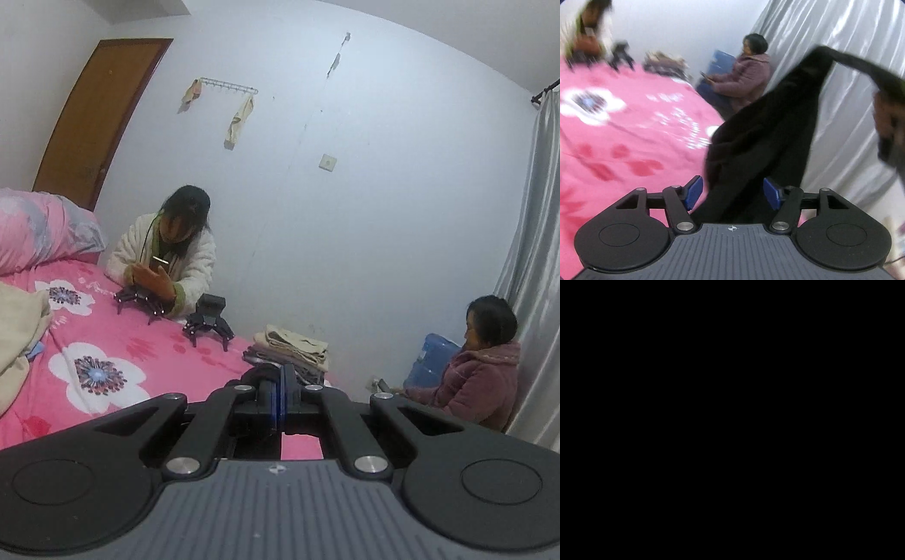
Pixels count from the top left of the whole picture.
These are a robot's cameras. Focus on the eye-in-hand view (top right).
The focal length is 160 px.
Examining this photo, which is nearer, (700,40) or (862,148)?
(862,148)

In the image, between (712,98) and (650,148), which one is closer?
(650,148)

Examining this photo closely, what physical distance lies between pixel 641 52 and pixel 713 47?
793mm

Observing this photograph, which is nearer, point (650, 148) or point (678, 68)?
point (650, 148)

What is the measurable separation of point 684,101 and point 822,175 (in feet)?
3.319

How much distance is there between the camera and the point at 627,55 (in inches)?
25.54

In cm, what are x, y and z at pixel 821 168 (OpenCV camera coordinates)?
(62.9, 19.0, 103.6)

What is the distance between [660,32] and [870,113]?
189.3cm

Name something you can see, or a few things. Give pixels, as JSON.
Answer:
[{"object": "black garment", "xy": [765, 133]}]

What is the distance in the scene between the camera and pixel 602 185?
0.189 meters

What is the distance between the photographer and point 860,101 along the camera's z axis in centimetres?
81.1

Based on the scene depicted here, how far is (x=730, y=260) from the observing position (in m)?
0.043

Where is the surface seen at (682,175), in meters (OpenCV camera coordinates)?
(-0.100, 0.066, 0.306)

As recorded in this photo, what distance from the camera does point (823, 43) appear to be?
1.010 m

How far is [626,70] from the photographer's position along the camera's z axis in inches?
25.14

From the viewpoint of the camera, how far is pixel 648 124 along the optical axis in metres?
0.383

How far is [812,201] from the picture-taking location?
8.7cm

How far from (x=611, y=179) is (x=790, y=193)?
26.9cm
